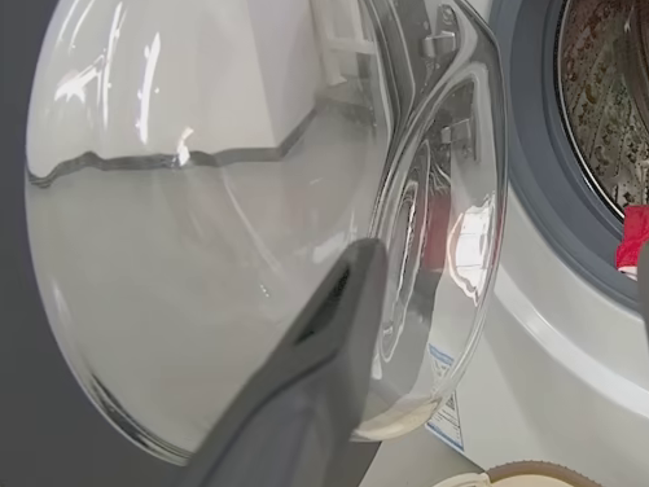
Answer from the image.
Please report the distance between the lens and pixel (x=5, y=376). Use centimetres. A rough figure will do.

24 centimetres

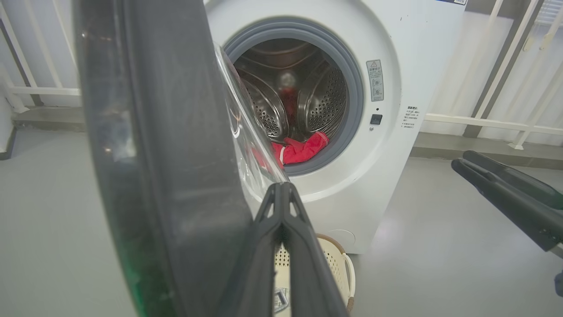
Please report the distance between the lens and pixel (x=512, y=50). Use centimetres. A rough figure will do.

114 centimetres

